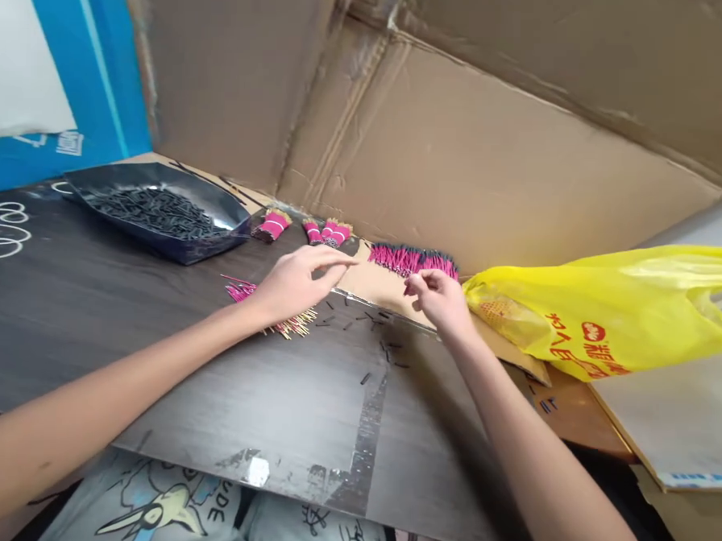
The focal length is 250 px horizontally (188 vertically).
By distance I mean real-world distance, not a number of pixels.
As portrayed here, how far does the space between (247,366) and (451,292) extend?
0.26 m

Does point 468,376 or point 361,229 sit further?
point 361,229

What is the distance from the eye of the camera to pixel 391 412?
0.962ft

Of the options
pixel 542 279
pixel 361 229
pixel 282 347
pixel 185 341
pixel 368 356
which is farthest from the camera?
pixel 361 229

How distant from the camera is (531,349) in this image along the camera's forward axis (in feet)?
1.55

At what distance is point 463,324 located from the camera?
0.29m

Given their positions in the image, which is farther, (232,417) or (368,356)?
(368,356)

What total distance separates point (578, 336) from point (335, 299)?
1.171 feet

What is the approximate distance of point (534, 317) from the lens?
1.512 feet

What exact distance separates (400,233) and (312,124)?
30.7 cm

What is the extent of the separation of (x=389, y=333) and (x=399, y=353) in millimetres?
42

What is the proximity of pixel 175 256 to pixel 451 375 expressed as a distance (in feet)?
1.40

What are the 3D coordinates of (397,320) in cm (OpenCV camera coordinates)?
(5.9, 10.8, 41.8)

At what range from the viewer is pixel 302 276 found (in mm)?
253

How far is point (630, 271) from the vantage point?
29.6 cm

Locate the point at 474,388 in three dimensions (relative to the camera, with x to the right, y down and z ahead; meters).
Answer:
(0.123, 0.170, 0.277)

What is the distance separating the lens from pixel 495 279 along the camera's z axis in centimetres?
51.3

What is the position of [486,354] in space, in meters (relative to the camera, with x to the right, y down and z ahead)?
(0.134, 0.119, 0.275)

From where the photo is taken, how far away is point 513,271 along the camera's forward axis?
477 millimetres

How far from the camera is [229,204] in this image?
39.9 cm

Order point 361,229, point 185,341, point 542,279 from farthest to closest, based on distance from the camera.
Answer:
1. point 361,229
2. point 542,279
3. point 185,341

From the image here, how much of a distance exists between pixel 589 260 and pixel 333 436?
428mm
